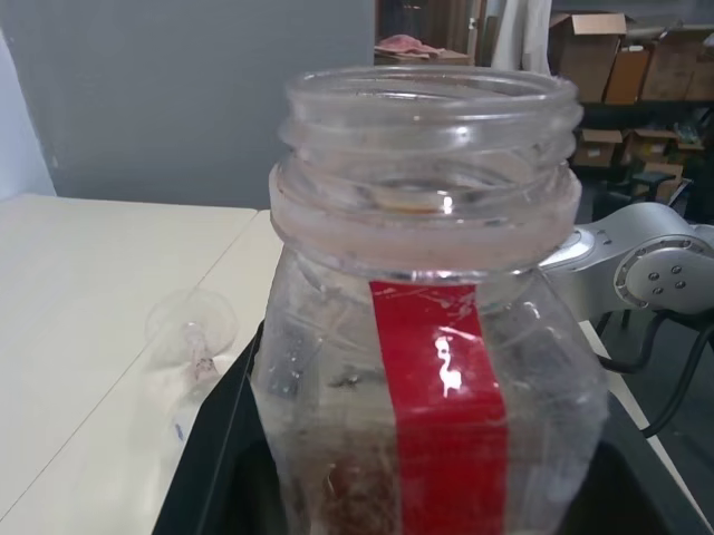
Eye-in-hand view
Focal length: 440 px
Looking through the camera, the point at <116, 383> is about 33.1 centimetres away.
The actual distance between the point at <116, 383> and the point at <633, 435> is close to 35.4 centimetres.
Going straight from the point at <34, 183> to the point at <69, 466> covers 62.3 centimetres.
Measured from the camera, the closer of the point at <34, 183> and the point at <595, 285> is the point at <595, 285>.
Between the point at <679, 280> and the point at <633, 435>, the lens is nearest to the point at <633, 435>.
